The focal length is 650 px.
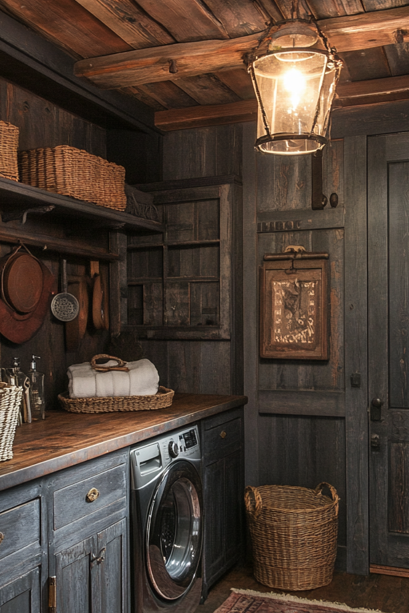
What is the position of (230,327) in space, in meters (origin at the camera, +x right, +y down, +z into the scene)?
(0.15, 0.12, 3.61)

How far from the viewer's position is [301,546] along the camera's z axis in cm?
314

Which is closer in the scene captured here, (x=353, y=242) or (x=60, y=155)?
(x=60, y=155)

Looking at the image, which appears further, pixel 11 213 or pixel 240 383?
pixel 240 383

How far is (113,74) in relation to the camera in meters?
3.14

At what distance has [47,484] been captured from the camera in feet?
6.30

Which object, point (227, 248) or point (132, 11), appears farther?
point (227, 248)

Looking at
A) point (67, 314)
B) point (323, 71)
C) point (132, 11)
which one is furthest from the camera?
point (67, 314)

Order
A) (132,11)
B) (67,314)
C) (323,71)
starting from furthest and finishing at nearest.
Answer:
(67,314) > (132,11) > (323,71)

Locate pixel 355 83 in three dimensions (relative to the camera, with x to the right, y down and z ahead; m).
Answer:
(0.79, -1.16, 3.52)

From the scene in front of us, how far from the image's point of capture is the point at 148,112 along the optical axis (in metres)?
3.83

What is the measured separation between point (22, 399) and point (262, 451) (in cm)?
153

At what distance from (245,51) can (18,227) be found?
1.26m

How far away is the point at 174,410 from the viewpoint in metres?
3.00

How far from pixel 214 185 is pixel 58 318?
1179 millimetres

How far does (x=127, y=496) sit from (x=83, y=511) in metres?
0.30

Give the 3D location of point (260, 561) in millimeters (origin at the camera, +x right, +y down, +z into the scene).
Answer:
(288, 1301, 3233)

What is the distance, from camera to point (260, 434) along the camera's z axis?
3.70m

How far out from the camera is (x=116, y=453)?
7.58 ft

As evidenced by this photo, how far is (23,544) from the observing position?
1.80 meters

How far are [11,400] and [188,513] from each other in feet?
4.37

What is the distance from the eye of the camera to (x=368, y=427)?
3482 millimetres

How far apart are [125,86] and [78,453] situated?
1.95 meters
